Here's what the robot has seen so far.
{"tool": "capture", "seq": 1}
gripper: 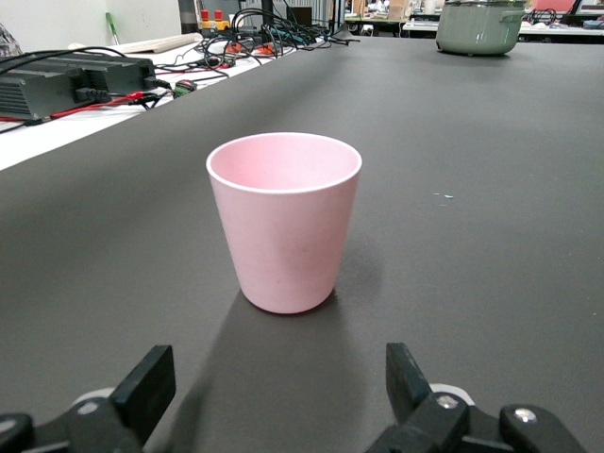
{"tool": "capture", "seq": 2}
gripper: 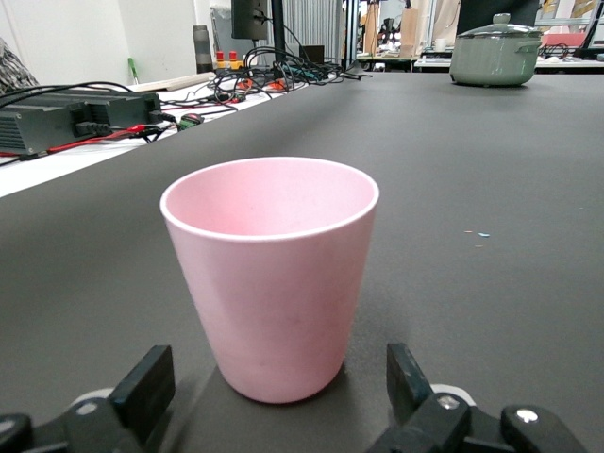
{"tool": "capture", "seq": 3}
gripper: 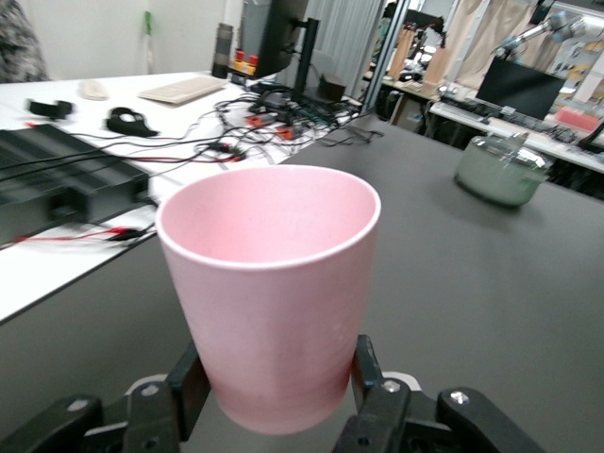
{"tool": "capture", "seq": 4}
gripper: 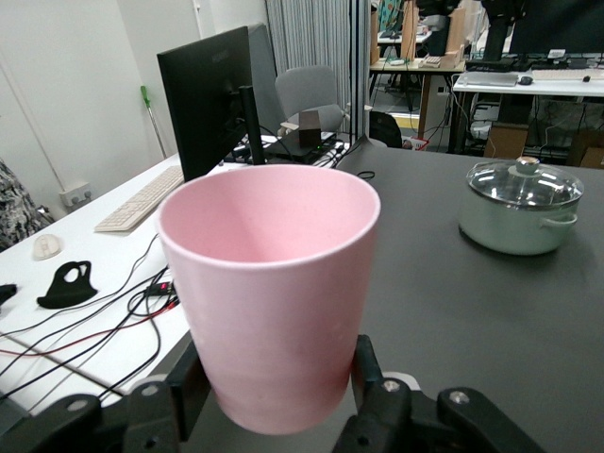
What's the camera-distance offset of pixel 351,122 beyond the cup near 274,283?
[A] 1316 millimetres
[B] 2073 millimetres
[A] 1316 millimetres
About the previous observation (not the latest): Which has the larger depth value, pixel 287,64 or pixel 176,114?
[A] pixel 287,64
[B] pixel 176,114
[A] pixel 287,64
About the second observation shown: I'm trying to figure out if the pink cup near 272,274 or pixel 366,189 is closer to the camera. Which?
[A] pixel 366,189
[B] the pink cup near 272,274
[B] the pink cup near 272,274
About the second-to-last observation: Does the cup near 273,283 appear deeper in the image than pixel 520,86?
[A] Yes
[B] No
[B] No
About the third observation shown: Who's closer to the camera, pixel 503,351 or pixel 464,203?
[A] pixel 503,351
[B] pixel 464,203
[A] pixel 503,351
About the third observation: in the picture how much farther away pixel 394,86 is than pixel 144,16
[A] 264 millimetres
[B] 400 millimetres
[B] 400 millimetres
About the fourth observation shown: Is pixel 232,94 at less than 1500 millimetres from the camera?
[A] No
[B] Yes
[B] Yes
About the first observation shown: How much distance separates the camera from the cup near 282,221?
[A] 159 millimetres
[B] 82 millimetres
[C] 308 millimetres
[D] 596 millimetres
[A] 159 millimetres
